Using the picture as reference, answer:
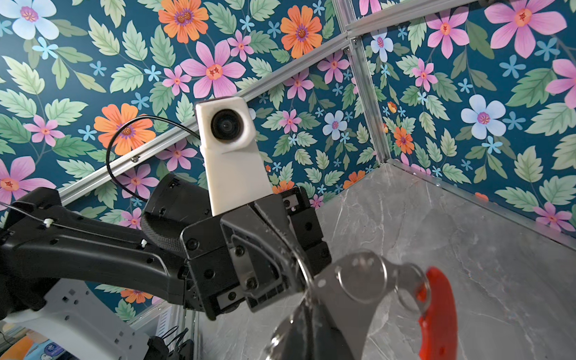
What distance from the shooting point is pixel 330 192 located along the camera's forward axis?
838mm

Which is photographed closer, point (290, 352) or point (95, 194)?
point (290, 352)

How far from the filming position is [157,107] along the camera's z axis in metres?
0.610

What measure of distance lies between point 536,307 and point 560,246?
12.3cm

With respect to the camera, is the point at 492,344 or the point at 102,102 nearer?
the point at 492,344

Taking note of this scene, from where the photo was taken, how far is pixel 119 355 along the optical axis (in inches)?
15.52

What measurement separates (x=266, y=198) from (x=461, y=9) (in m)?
0.463

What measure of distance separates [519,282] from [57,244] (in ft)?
2.066

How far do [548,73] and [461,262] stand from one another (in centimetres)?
31.6

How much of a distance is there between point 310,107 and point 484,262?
1.820 feet

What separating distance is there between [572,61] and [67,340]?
2.518 ft

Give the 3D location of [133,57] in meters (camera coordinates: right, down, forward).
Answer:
(-0.345, -0.259, 0.567)

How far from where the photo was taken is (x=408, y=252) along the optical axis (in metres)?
0.484

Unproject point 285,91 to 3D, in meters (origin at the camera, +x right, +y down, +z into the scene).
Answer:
(-0.001, -0.239, 0.681)

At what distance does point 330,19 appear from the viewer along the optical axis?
64.5 cm

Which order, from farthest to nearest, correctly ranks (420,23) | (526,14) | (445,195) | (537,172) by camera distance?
1. (445,195)
2. (420,23)
3. (537,172)
4. (526,14)

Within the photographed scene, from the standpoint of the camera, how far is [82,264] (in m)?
0.266

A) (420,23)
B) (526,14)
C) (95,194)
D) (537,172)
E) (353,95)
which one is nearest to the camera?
(526,14)

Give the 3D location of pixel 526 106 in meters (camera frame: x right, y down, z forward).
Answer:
(0.394, -0.113, 0.352)

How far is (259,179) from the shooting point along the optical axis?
18.7cm

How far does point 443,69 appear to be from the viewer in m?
0.459

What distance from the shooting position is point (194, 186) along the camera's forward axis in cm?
26.0

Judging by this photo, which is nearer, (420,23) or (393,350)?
(393,350)
